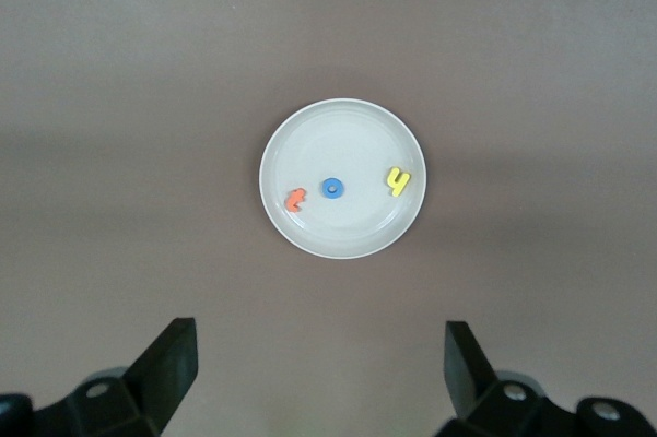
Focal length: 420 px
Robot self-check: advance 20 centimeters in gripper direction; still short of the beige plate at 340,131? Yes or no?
Yes.
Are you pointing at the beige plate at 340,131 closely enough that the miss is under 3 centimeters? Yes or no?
No.
